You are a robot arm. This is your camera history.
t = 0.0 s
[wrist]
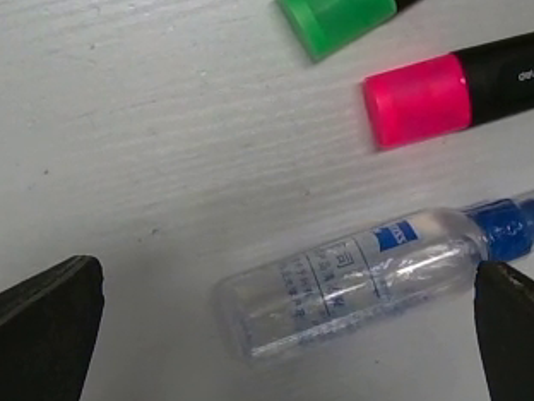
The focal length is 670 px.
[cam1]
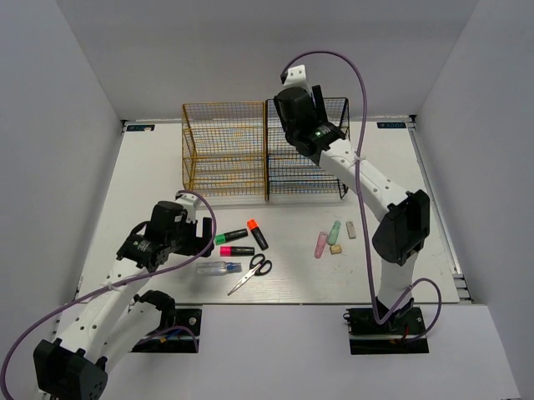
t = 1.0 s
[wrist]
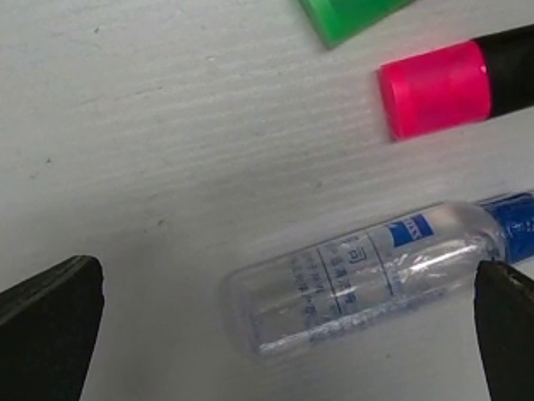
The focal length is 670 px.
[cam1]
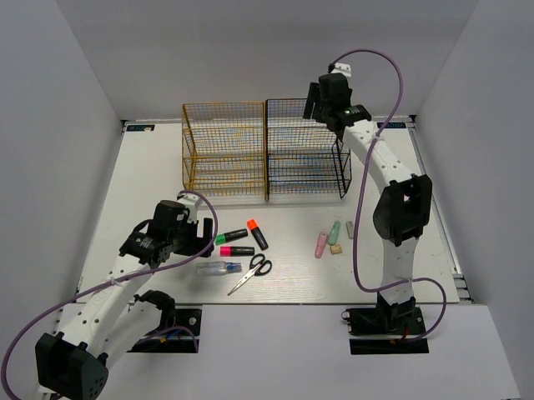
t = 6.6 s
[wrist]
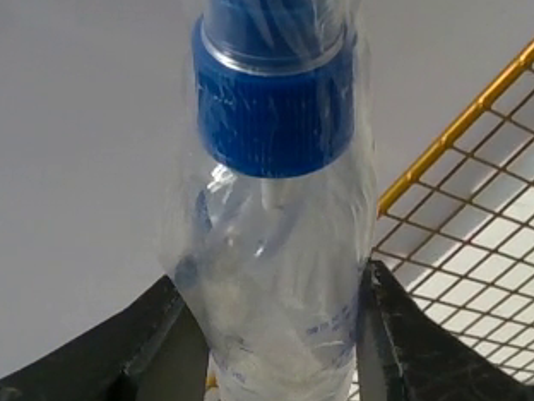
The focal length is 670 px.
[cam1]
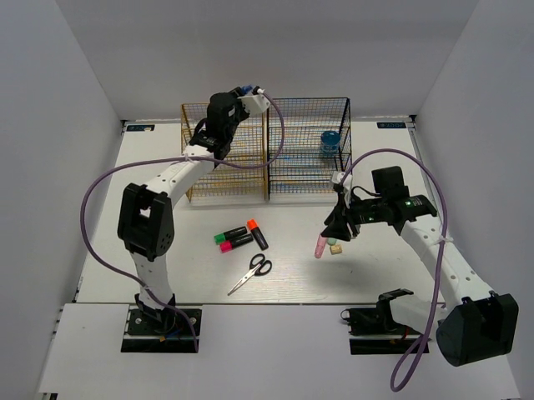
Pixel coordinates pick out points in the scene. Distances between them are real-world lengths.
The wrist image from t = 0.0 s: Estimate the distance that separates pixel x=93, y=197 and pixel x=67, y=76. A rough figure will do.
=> roughly 4 cm
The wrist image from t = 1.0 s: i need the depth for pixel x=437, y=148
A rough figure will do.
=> Around 24 cm.
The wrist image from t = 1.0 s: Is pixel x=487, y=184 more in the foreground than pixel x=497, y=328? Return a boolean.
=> False
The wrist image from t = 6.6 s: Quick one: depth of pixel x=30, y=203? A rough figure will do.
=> Depth: 41 cm.
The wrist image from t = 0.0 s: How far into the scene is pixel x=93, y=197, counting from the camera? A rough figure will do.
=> It's 24 cm away.
